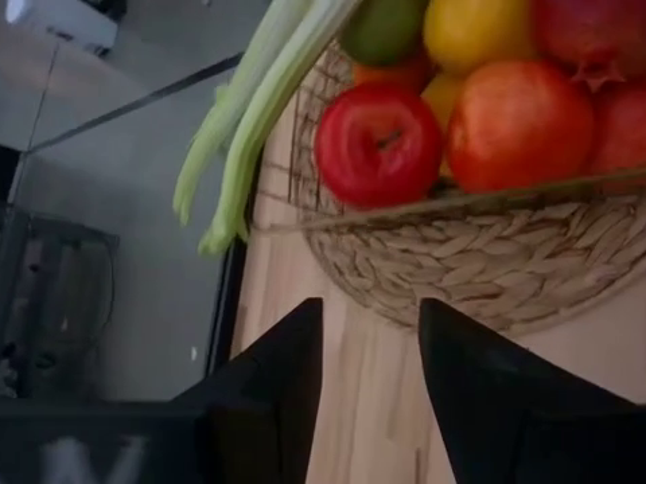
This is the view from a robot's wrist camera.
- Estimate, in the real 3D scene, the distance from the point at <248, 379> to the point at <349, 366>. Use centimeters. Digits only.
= 33.6
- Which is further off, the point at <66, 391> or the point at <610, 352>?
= point at <66, 391>
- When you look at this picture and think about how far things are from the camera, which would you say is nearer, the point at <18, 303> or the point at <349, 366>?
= point at <349, 366>
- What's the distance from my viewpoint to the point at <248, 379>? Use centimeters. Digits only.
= 6.5
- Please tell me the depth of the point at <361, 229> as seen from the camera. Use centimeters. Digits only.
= 41.0
